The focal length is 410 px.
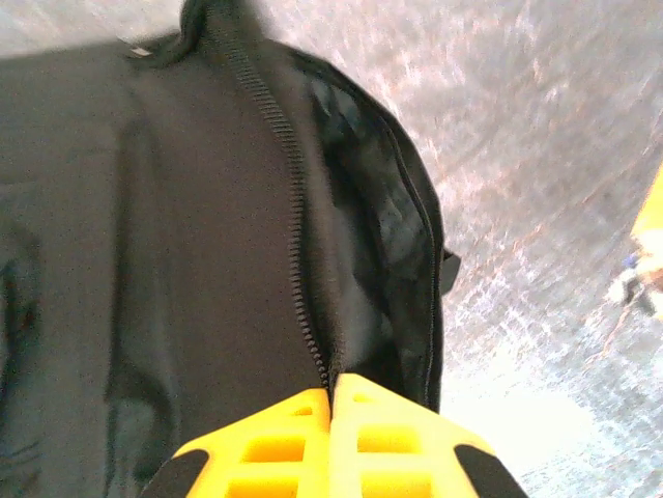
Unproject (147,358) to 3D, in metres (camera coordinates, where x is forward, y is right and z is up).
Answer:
(0.280, -0.124, -0.075)

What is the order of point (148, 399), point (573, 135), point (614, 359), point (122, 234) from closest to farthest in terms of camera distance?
1. point (148, 399)
2. point (122, 234)
3. point (614, 359)
4. point (573, 135)

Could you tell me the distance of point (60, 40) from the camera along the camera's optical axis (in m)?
0.367

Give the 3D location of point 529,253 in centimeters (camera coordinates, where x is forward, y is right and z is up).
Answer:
(33.7, 16.9, -0.3)

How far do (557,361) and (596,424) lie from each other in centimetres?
5.5

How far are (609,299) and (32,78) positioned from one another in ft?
1.707

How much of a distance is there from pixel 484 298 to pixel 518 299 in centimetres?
2.8

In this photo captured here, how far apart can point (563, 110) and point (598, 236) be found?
4.51 inches

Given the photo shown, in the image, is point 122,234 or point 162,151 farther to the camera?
point 162,151

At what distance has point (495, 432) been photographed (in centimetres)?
31.6

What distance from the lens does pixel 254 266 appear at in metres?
0.305

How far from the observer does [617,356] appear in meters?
0.325

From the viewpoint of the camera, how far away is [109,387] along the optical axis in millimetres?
273

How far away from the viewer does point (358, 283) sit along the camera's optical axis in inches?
11.79

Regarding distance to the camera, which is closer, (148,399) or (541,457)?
(148,399)

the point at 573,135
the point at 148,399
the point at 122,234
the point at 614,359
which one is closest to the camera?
the point at 148,399

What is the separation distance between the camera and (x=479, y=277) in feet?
1.097

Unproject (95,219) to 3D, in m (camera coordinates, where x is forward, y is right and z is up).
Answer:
(0.301, -0.172, 0.023)

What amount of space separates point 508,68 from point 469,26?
2.09 inches

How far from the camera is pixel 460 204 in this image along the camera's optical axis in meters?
0.344

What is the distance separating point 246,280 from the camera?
301 mm

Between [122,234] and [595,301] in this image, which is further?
[595,301]

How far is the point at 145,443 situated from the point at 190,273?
11.6 cm
